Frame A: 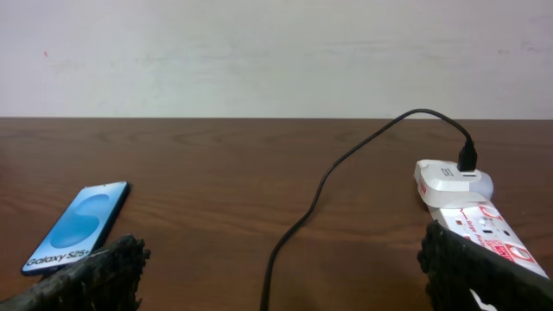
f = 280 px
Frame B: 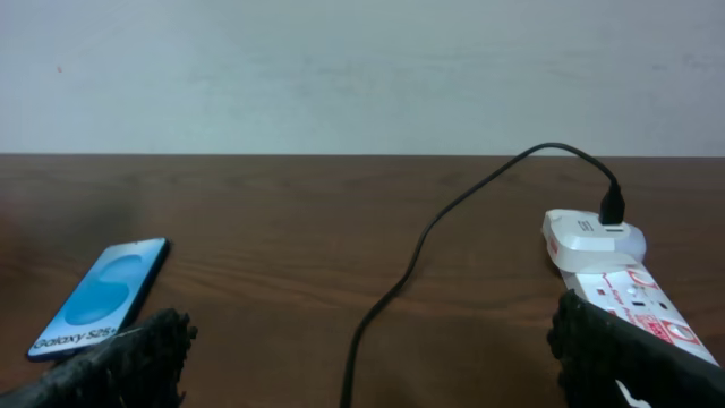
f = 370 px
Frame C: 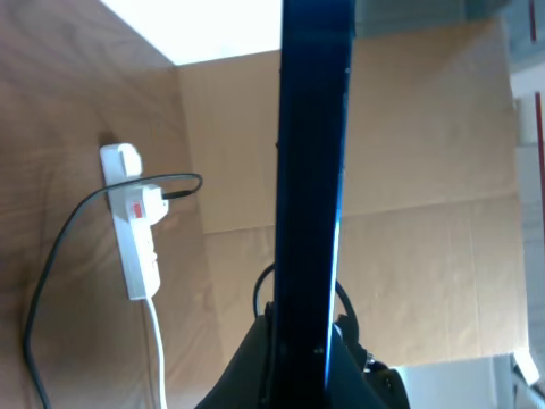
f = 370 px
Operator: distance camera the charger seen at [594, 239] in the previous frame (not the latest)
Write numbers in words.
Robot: thirty centimetres
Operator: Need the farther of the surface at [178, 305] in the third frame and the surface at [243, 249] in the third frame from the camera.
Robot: the surface at [243, 249] in the third frame
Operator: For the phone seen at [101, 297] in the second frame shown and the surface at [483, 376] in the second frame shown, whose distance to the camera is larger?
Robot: the phone seen at [101, 297] in the second frame shown
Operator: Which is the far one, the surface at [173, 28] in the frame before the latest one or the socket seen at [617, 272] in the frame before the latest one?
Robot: the surface at [173, 28] in the frame before the latest one
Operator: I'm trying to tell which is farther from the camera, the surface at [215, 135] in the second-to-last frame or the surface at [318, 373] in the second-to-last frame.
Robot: the surface at [215, 135] in the second-to-last frame
